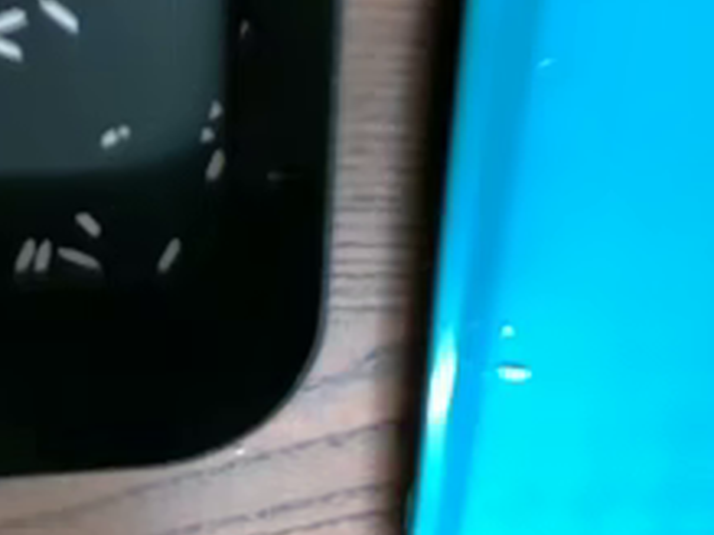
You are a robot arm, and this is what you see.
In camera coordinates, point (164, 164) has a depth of 17.2 cm.
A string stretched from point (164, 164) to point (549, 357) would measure 8.4 cm.
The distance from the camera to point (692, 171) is 19.3 cm.
